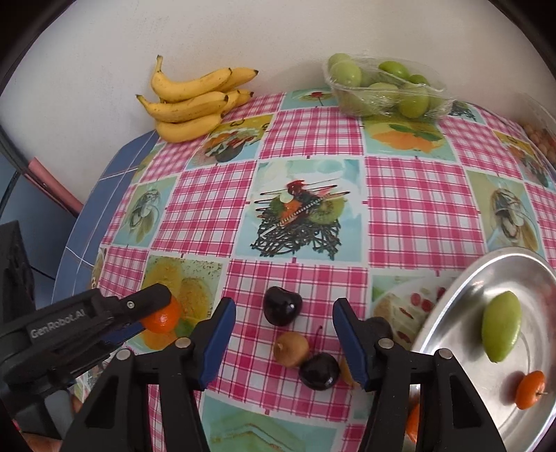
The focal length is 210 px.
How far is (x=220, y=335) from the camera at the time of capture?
9.0 centimetres

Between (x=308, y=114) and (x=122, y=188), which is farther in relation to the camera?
(x=122, y=188)

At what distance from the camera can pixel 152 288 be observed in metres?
0.14

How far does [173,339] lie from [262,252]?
125mm

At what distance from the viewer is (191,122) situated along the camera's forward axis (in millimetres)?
303

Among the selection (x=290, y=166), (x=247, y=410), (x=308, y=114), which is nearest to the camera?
(x=247, y=410)

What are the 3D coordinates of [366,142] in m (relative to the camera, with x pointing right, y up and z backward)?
(0.098, 0.120, -0.216)

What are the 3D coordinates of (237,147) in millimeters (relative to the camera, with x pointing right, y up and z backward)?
(-61, 135, -270)

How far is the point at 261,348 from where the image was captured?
6.14 inches

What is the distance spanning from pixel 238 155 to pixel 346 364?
0.859ft

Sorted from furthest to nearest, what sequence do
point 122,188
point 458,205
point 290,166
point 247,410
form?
point 122,188
point 290,166
point 458,205
point 247,410

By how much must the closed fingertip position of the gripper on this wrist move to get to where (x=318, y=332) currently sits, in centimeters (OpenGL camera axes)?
(2.6, -2.9, -2.1)

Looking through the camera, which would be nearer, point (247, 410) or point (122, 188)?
point (247, 410)

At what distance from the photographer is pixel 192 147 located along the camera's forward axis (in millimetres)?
315

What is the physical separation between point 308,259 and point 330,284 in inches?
1.12

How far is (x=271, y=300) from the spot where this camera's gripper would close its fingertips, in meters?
0.02

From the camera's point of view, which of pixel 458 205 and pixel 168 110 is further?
pixel 168 110

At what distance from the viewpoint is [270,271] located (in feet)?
0.60

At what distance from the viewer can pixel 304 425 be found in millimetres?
119

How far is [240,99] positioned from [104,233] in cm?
35.5

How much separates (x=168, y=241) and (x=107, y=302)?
155 millimetres

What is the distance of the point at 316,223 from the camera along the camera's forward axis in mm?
191

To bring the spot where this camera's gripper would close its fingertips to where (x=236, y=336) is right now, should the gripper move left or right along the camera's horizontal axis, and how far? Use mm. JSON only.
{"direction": "left", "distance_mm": 39}

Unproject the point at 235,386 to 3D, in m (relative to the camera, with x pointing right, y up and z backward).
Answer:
(-0.039, -0.116, -0.145)

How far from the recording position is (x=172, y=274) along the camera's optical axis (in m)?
0.21

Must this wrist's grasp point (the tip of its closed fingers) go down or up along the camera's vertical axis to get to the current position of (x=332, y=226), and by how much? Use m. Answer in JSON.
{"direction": "up", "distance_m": 0.053}

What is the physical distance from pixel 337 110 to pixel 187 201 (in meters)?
0.25
